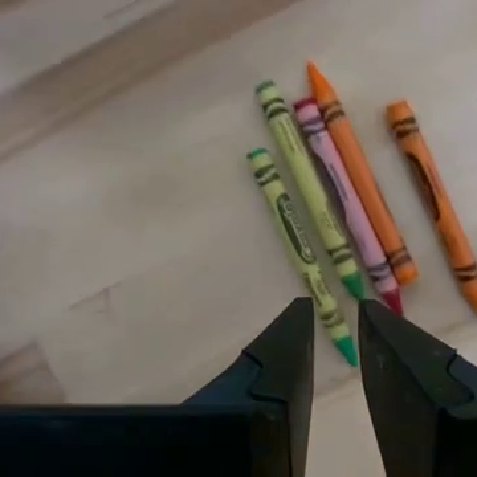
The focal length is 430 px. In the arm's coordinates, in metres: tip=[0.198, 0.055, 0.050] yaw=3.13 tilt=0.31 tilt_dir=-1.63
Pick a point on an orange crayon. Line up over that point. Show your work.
Orange crayon: pixel (398, 114)
Spot straight below the gripper: (322, 285)
Offset right in the picture ~ 0.029 m
Offset up in the picture ~ 0.065 m
Picture right, in the arm's axes = (cos(yaw), sin(yaw)) = (cos(3.13), sin(3.13)) = (-1.000, 0.012)
Picture up, in the arm's axes = (-sin(yaw), cos(yaw)) = (-0.012, -1.000)
Move = offset right * picture right + offset up * picture up = 0.029 * (-1.000, 0.012) + 0.065 * (-0.012, -1.000) = (-0.030, -0.065) m
Target = tip + move = (0.198, 0.055) + (-0.030, -0.065) = (0.168, -0.010) m
Length of the move = sqrt((-0.030)**2 + (-0.065)**2) = 0.072 m
Lined up before the move (within 0.02 m)? 0.072 >= 0.02, so no
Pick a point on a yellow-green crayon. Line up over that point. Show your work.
Yellow-green crayon: pixel (301, 252)
Spot straight below the gripper: (322, 285)
Offset right in the picture ~ -0.008 m
Offset up in the picture ~ 0.013 m
Picture right, in the arm's axes = (cos(yaw), sin(yaw)) = (cos(3.13), sin(3.13)) = (-1.000, 0.012)
Picture up, in the arm's axes = (-sin(yaw), cos(yaw)) = (-0.012, -1.000)
Move = offset right * picture right + offset up * picture up = -0.008 * (-1.000, 0.012) + 0.013 * (-0.012, -1.000) = (0.008, -0.013) m
Target = tip + move = (0.198, 0.055) + (0.008, -0.013) = (0.206, 0.042) m
Length of the move = sqrt(0.008**2 + (-0.013)**2) = 0.015 m
Lined up before the move (within 0.02 m)? 0.015 < 0.02, so yes
